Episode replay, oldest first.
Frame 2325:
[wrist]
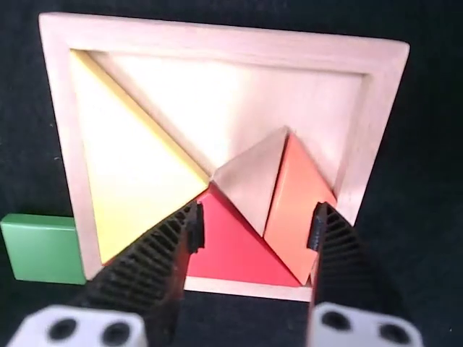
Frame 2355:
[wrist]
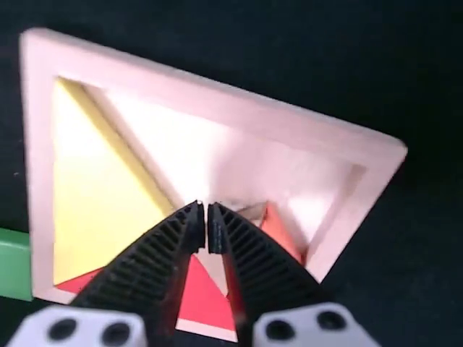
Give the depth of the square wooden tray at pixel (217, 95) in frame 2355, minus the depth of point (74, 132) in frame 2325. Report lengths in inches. -0.9 in.
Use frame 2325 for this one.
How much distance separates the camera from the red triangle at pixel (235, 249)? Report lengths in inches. 5.9 in.
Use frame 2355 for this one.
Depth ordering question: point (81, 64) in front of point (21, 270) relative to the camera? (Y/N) Y.
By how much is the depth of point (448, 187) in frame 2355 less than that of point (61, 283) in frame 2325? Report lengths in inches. 2.0 in.
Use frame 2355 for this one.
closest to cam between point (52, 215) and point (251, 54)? Point (251, 54).
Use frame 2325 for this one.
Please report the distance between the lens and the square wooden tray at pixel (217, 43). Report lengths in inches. 4.6 in.
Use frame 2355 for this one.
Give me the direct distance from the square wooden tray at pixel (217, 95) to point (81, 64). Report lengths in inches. 1.7 in.
